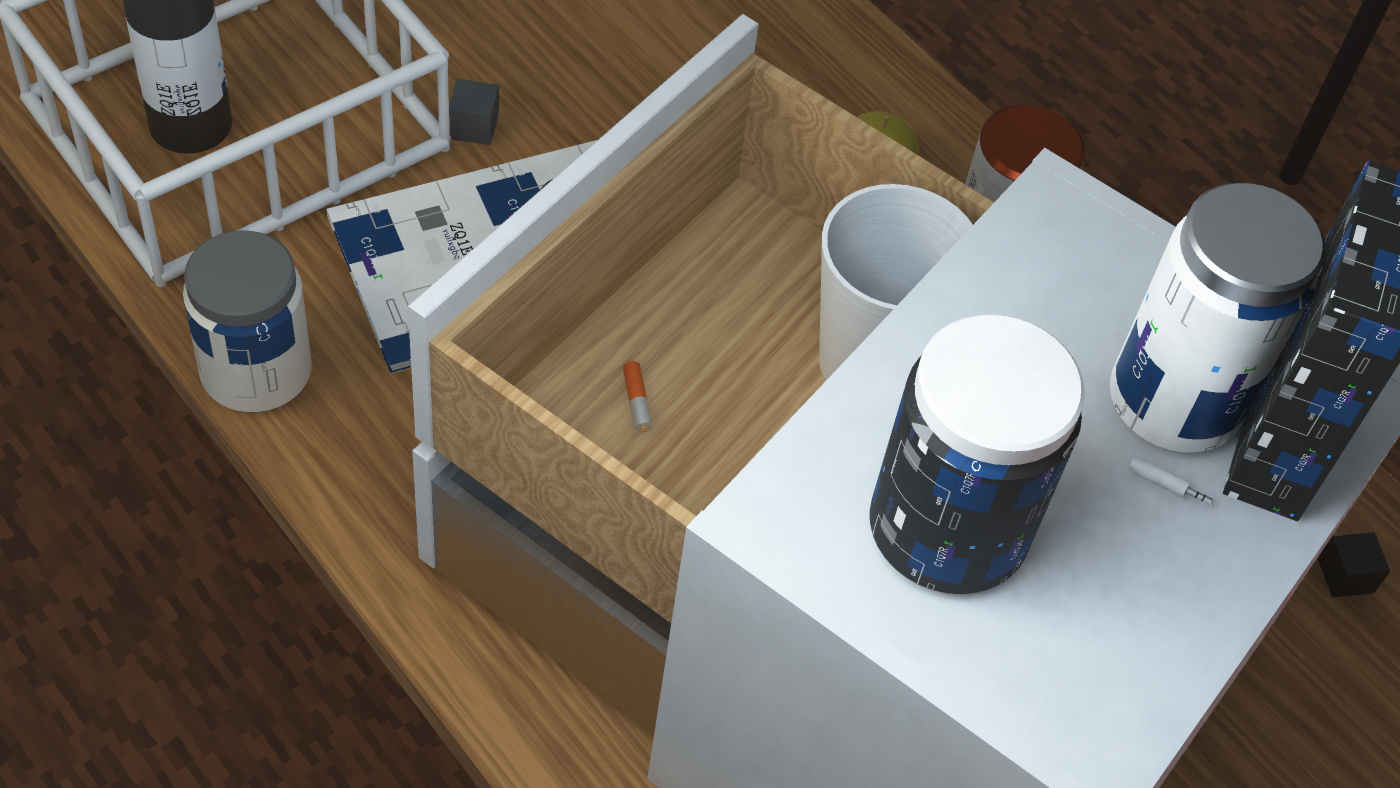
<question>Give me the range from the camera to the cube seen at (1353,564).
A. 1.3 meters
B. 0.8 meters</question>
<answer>A</answer>
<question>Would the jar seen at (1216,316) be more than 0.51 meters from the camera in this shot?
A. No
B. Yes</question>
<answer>B</answer>
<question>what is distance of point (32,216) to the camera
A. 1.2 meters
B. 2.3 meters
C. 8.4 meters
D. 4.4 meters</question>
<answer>B</answer>
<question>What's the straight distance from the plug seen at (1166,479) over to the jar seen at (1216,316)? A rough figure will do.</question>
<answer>0.1 meters</answer>
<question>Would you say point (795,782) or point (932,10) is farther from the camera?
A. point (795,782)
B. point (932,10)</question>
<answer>B</answer>
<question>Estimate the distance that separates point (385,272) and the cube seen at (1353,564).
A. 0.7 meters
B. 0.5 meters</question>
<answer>A</answer>
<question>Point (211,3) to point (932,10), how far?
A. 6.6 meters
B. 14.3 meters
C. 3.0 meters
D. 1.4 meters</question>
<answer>D</answer>
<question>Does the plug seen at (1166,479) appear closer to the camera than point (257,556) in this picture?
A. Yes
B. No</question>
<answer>A</answer>
